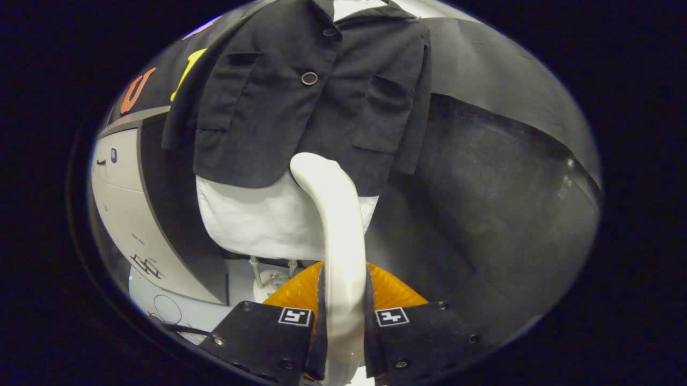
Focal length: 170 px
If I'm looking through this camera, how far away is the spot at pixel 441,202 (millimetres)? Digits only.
317
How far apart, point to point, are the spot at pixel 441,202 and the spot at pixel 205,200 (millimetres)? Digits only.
413
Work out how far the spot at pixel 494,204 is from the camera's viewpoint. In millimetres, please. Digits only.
227
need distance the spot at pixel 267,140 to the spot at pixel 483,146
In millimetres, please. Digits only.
340
